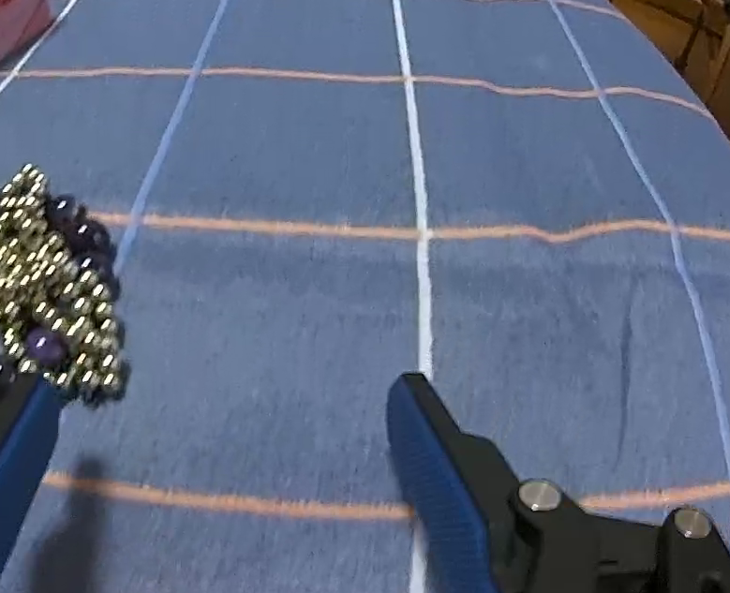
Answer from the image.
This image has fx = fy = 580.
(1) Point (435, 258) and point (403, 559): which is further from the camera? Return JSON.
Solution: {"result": "point (435, 258)"}
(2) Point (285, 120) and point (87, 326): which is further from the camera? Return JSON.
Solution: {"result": "point (285, 120)"}
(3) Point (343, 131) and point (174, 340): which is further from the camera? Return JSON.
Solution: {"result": "point (343, 131)"}
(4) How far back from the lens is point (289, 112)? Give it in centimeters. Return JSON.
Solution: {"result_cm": 21.1}
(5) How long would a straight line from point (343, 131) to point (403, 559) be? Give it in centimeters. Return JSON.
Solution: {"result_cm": 14.9}
